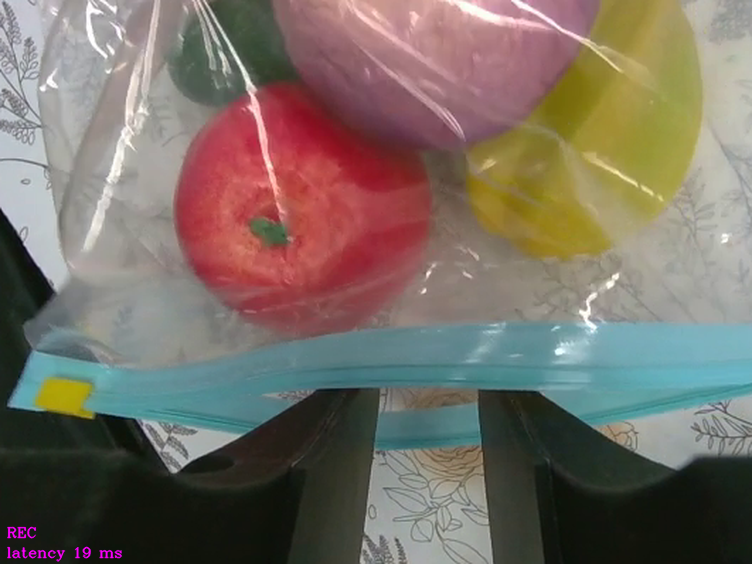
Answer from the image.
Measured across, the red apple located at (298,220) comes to 7.3 cm.
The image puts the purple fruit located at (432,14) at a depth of 12.9 cm.
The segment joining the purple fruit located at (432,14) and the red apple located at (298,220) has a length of 6.3 cm.
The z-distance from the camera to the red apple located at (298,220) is 15.4 cm.
